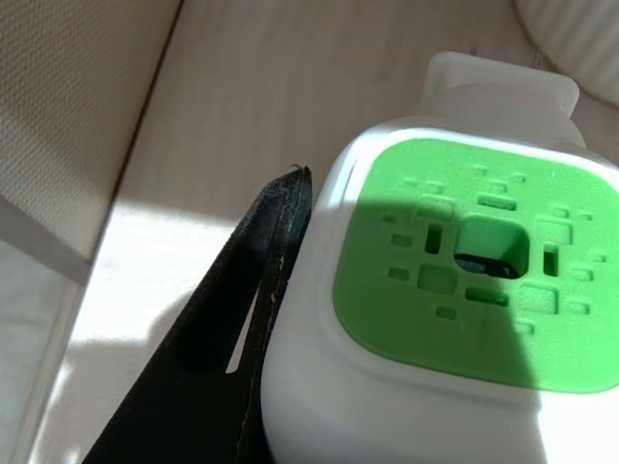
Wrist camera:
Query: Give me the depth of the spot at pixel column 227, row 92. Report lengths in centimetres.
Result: 19.1 cm
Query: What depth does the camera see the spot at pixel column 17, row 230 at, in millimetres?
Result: 150 mm
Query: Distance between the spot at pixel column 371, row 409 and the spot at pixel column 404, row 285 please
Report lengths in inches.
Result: 0.7 in
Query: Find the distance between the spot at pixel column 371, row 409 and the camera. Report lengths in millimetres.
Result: 73 mm
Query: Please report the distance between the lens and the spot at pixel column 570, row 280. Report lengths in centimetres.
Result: 8.0 cm
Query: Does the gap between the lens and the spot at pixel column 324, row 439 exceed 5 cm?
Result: yes
